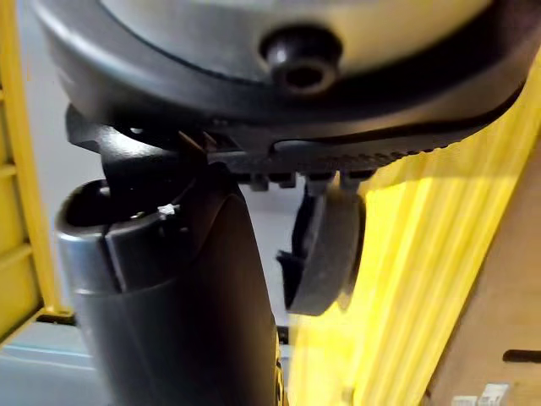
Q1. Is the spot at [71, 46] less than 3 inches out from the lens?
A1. yes

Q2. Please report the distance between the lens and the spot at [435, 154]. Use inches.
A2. 4.5

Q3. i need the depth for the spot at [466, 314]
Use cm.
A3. 17.4

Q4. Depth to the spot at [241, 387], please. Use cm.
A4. 7.2

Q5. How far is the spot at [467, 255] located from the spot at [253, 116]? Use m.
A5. 0.153

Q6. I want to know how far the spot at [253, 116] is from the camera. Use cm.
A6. 5.7

